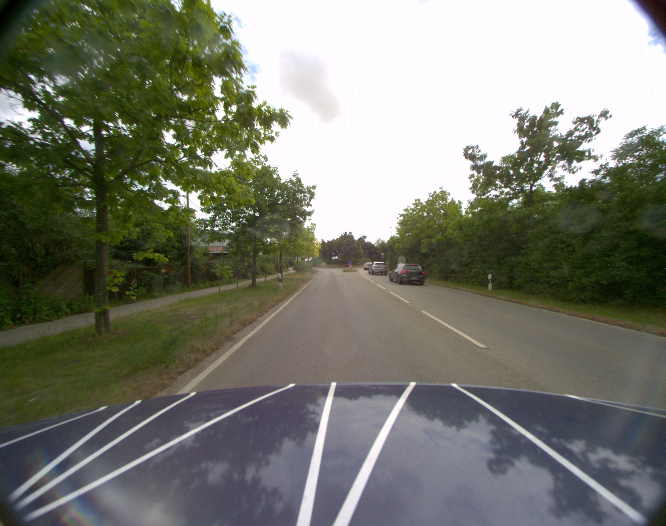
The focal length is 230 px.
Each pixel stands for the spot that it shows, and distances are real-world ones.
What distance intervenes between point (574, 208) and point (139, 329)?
1563 centimetres

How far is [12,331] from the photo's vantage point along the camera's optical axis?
682 centimetres

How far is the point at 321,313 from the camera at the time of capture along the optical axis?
7.56 meters

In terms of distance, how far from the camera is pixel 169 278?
551 inches

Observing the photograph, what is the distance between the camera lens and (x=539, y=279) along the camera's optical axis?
10115 millimetres

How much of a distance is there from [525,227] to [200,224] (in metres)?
16.8

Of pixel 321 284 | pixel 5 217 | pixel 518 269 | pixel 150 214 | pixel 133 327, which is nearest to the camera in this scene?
pixel 150 214

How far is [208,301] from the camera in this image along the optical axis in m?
9.51

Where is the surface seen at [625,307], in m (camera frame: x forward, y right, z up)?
(8.13, 10.10, -1.46)

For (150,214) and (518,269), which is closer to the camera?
(150,214)

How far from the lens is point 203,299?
11.2m

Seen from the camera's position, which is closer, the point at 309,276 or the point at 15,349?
the point at 15,349

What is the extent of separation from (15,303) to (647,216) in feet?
65.6

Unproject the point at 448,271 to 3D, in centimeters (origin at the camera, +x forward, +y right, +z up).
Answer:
(1829, 894, -49)

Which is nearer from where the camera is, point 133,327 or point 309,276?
point 133,327

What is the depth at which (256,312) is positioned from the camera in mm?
6852

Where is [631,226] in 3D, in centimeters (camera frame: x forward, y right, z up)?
(736, 935, 121)

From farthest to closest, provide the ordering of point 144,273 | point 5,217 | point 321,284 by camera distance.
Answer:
point 321,284
point 144,273
point 5,217

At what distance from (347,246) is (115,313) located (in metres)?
53.3

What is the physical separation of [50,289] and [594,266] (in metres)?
19.1

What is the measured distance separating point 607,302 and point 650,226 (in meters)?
3.07

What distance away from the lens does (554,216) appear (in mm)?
9560

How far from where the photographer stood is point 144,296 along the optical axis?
39.3ft
